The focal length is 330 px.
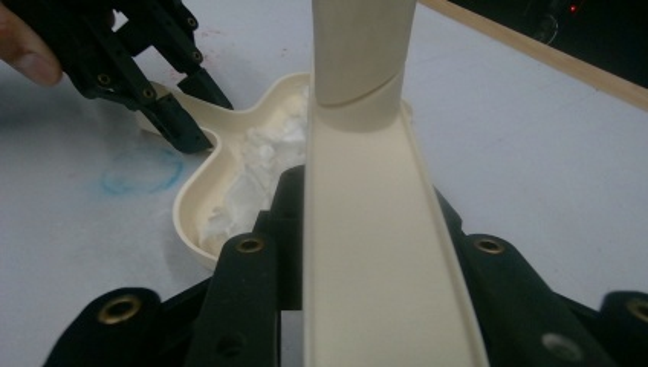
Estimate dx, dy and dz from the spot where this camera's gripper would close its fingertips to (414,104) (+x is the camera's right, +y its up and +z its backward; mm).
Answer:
(68, 73, -168)

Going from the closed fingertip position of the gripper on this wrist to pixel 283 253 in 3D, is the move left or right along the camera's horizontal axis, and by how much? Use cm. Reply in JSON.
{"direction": "left", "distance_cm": 1.8}

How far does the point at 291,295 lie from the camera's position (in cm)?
7.3

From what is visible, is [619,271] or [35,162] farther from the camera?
[35,162]

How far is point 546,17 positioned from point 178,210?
1910 millimetres

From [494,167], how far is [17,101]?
35.9cm

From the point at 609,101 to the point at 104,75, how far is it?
398mm

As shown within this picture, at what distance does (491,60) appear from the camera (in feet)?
1.14

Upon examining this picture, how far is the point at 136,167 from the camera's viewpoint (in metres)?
0.21

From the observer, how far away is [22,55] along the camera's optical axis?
156mm

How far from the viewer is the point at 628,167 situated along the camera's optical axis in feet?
0.79

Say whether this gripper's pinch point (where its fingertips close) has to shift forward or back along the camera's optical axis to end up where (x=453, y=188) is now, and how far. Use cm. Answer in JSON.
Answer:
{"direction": "forward", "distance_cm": 10.4}

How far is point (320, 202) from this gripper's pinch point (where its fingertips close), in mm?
30

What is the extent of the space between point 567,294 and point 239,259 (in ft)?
0.59

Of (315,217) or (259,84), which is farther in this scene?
(259,84)

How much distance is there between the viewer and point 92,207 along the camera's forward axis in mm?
190

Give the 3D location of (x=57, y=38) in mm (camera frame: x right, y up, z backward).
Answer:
(-126, 68, -156)

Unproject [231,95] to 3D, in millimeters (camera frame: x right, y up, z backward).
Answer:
(-76, 72, -274)

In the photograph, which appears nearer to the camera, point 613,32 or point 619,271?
point 619,271

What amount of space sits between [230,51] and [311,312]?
1.036ft

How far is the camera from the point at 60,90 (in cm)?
26.5

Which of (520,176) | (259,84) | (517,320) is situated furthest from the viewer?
(259,84)

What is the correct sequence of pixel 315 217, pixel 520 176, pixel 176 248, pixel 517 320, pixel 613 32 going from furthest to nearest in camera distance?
pixel 613 32 > pixel 520 176 > pixel 176 248 > pixel 315 217 > pixel 517 320

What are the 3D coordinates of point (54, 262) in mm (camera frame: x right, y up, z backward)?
(-135, -40, -166)

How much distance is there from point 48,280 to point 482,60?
393mm

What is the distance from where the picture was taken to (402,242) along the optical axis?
74 mm

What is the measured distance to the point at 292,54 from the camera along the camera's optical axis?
1.075ft
